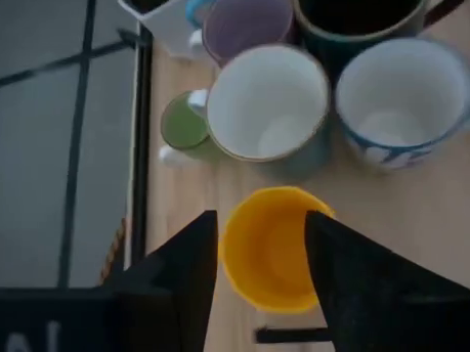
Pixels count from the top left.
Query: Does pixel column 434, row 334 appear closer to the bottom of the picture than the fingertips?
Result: Yes.
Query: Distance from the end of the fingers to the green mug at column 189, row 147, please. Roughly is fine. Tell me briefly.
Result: Around 347 millimetres to the green mug at column 189, row 147.
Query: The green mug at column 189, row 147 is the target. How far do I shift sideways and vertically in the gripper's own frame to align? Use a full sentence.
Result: It's 74 millimetres to the left and 68 millimetres down in the gripper's frame.
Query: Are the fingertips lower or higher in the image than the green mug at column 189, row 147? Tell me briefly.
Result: In the image, the fingertips appear lower than the green mug at column 189, row 147.
